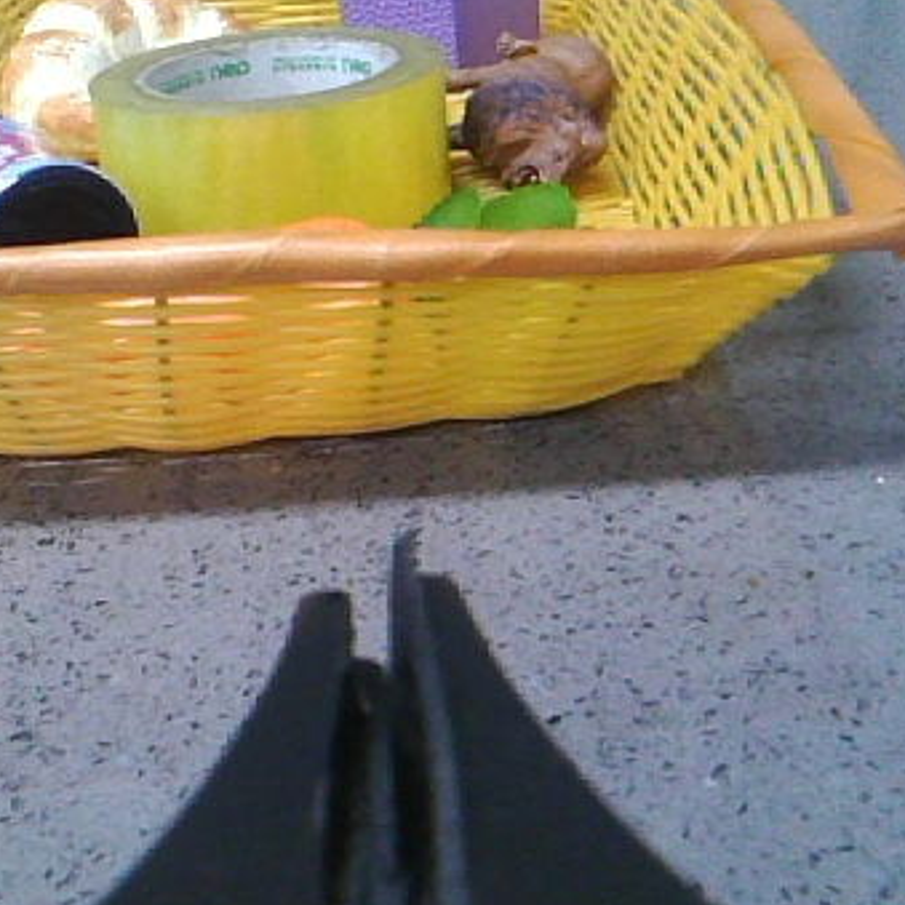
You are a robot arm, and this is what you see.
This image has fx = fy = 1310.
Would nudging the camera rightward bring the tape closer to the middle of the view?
No.

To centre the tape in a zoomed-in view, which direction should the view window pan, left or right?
Left.

